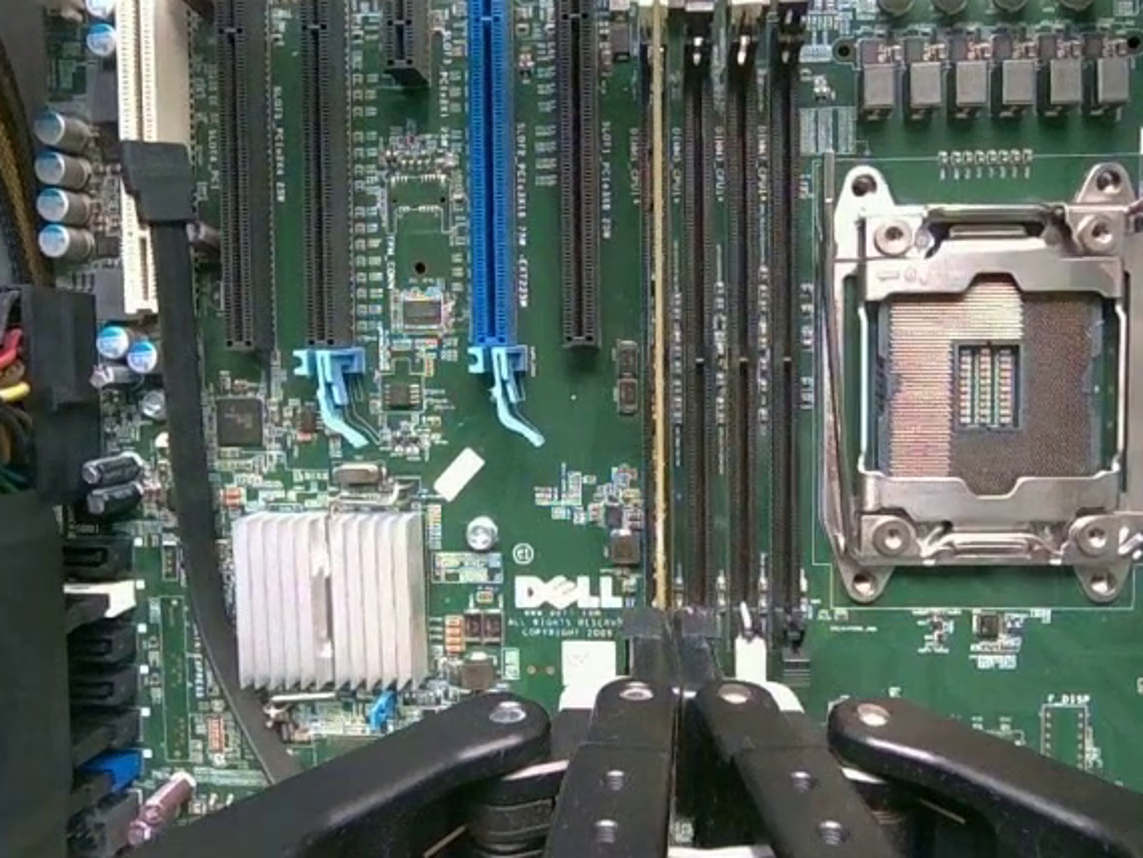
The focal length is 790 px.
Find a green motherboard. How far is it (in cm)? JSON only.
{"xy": [538, 538], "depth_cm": 19.4}
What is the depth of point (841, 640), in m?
0.191
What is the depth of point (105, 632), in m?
0.195
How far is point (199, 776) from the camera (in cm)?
20.2
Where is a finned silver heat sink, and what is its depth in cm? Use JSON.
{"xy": [329, 592], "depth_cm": 19.0}
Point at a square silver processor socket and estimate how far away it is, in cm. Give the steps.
Location: (993, 387)
Edges: (987, 204), (991, 565)
Size in the image = √((991 − 987)² + (565 − 204)²) = 361 px
Real size ≈ 8.3 cm
Distance = focal length × real size / size in the image = 790 × 8.3 / 361 = 18.2 cm
